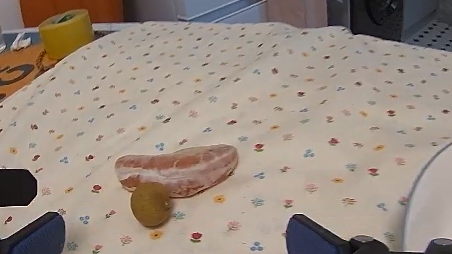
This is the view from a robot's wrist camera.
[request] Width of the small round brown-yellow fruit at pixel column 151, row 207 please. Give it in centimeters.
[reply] 2.5 cm.
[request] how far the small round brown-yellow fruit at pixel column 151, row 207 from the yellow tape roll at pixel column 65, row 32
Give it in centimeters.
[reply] 36.3 cm.
